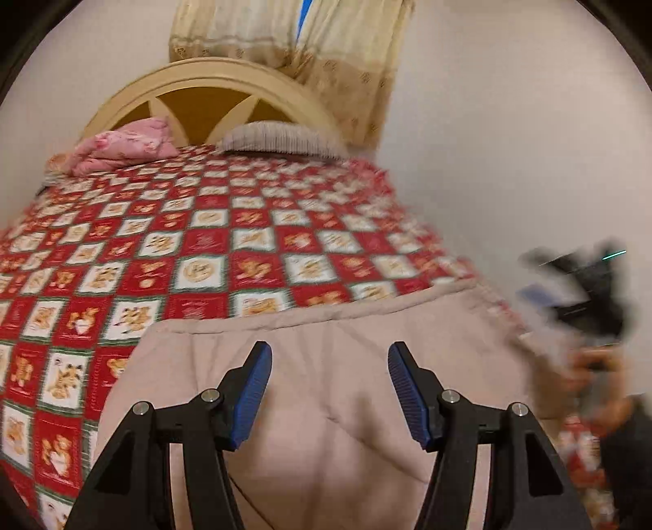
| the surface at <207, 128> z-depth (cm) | 110.2 |
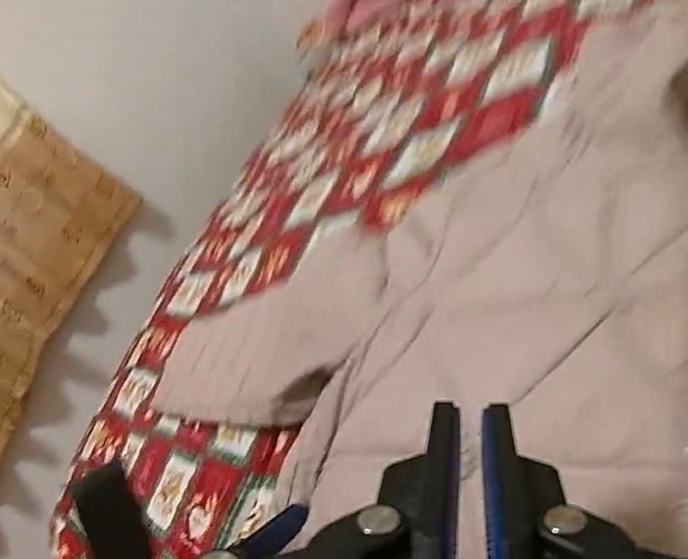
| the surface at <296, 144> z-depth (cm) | 82.7 |
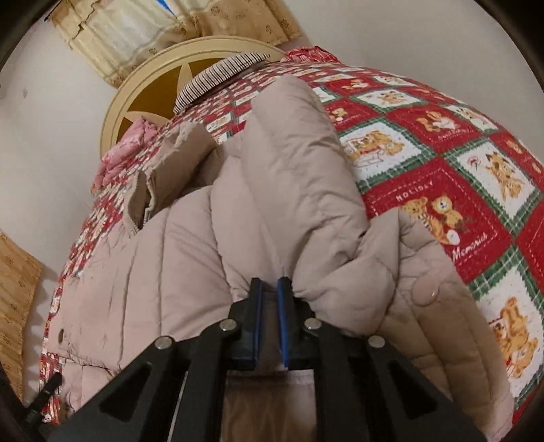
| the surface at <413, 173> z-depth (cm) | 12.1 |
